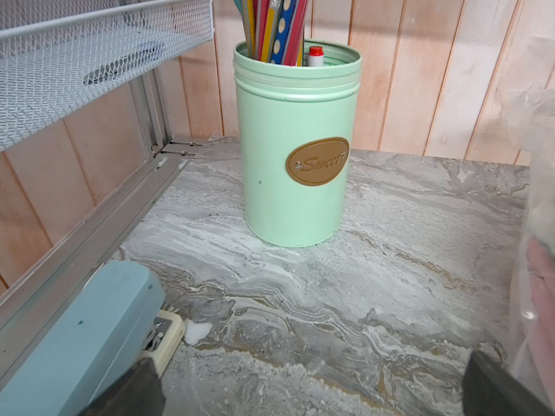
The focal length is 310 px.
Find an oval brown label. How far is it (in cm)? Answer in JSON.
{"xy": [317, 161], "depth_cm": 25.3}
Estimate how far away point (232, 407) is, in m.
0.187
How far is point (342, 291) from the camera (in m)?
0.257
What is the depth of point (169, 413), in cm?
18.3
